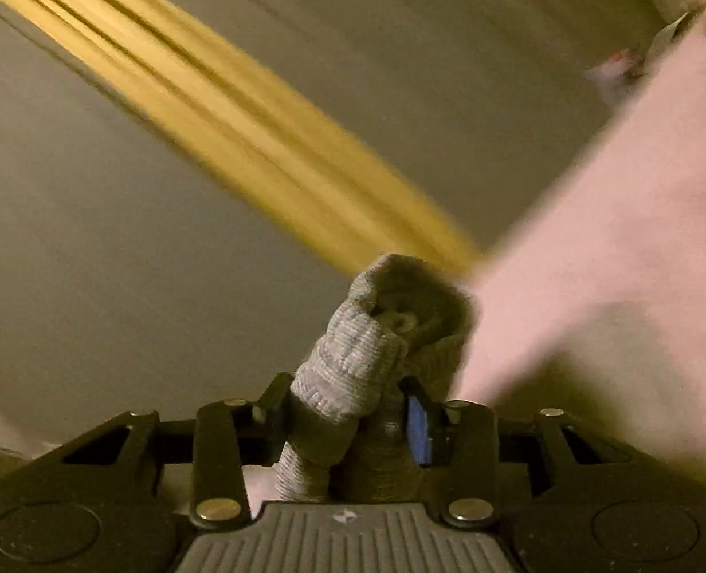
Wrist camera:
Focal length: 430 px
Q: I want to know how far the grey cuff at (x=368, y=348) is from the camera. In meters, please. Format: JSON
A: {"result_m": 0.115}
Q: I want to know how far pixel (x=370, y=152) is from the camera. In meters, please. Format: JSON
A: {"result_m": 1.262}
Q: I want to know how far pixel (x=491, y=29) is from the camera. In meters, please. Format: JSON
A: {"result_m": 1.133}
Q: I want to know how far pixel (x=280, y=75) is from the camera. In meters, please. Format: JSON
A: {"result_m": 1.167}
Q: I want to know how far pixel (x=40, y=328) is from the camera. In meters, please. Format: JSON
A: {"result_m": 1.391}
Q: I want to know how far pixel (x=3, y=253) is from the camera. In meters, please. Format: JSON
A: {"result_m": 1.295}
